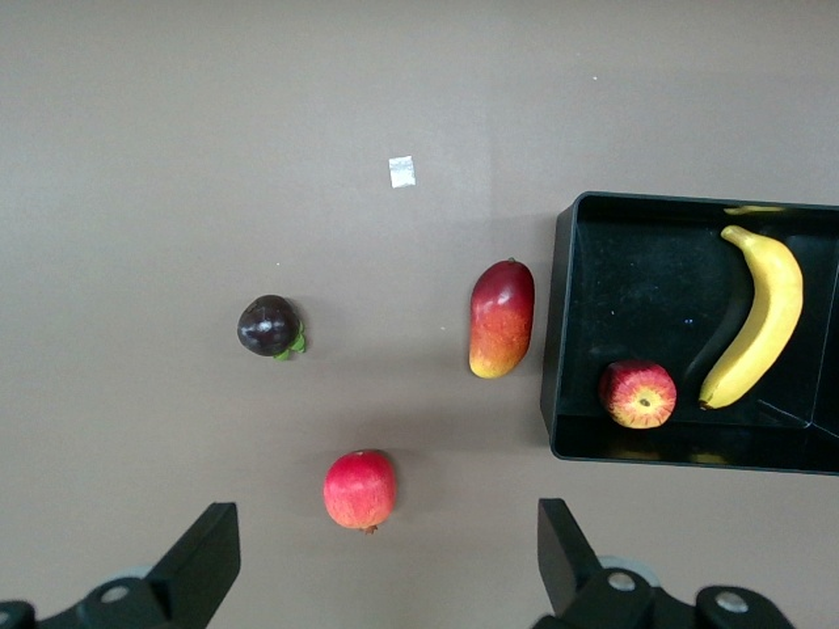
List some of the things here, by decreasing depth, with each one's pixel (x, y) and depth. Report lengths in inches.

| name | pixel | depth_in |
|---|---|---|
| black plastic tray | [633, 275] | 21.1 |
| small white sticker | [403, 174] | 20.7 |
| red pomegranate | [359, 488] | 20.1 |
| yellow banana | [776, 307] | 19.8 |
| red apple | [636, 393] | 19.4 |
| red apple | [502, 300] | 19.2 |

